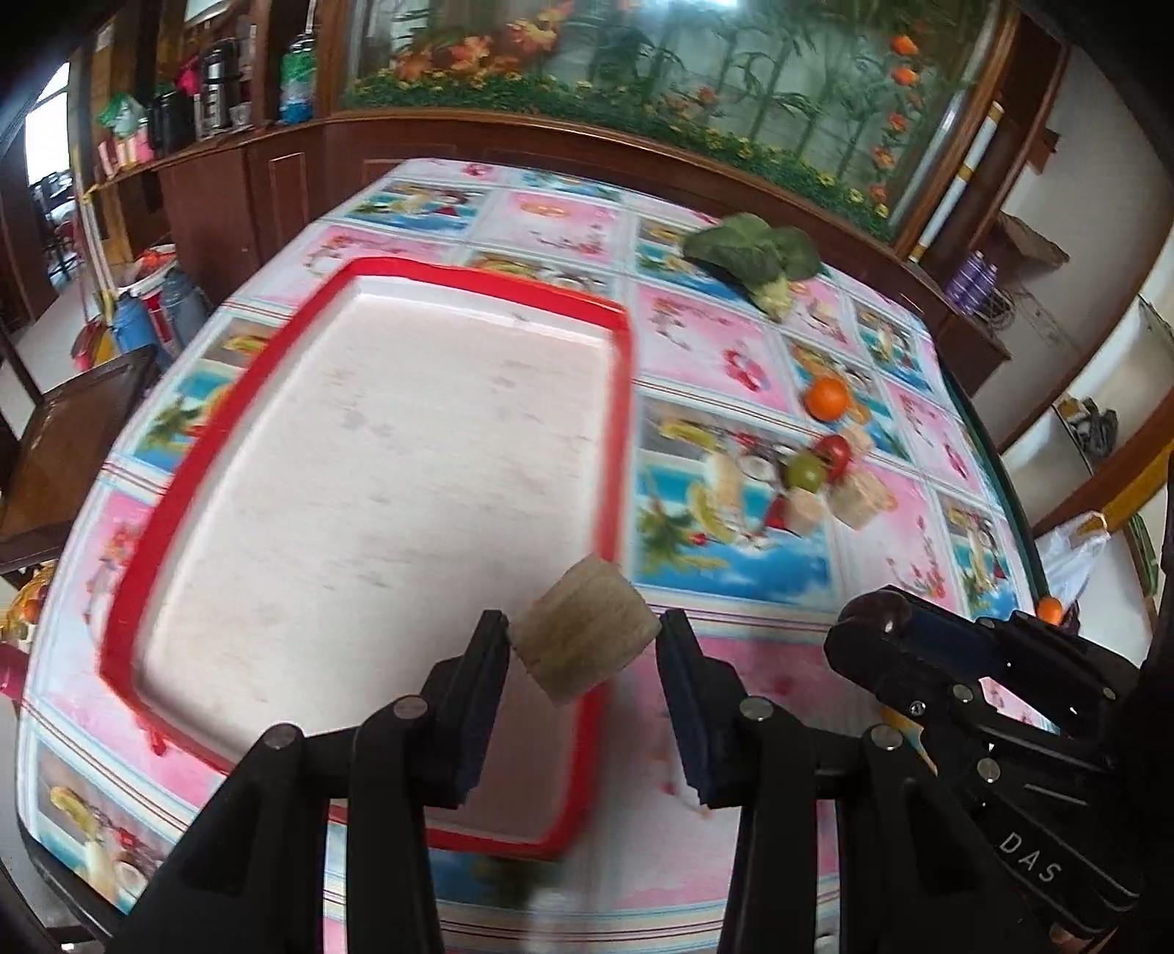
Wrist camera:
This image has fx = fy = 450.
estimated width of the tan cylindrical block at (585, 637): 3.3 centimeters
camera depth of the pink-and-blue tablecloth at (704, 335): 33.0 centimeters
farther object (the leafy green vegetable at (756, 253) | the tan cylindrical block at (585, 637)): the leafy green vegetable
